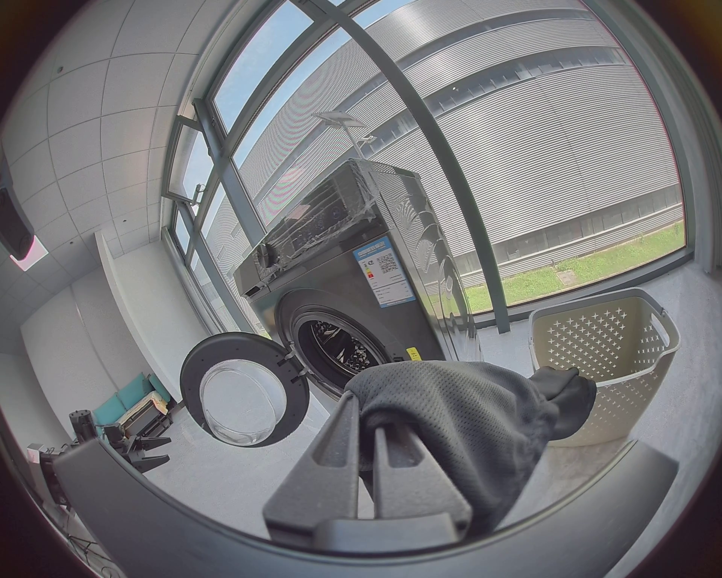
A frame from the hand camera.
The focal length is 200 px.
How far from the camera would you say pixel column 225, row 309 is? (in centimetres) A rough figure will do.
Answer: Approx. 283 centimetres.
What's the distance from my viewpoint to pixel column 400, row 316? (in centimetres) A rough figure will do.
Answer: Approx. 33 centimetres.
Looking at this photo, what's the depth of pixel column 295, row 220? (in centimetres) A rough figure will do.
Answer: Approx. 35 centimetres.
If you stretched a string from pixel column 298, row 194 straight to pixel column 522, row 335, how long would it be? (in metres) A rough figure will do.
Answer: Approx. 1.57 metres.
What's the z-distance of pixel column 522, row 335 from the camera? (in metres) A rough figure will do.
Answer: Approx. 0.76 metres.
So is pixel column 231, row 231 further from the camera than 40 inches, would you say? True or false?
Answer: True.
